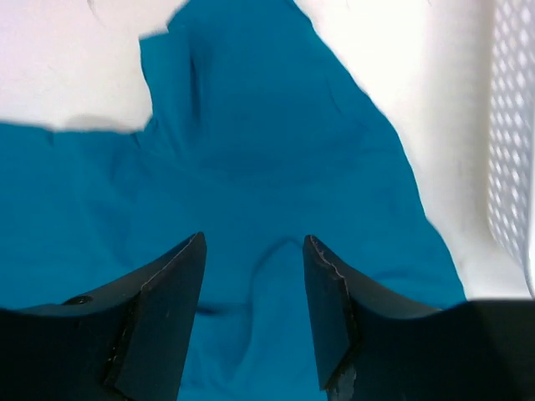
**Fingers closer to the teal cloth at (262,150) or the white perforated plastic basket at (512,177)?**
The teal cloth

